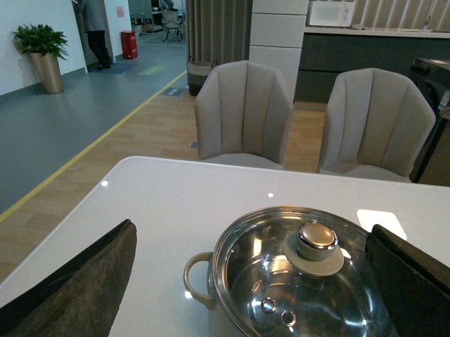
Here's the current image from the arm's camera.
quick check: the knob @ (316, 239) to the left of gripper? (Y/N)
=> N
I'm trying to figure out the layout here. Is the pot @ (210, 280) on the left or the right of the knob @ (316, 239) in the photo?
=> left
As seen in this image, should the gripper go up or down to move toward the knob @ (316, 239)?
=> down
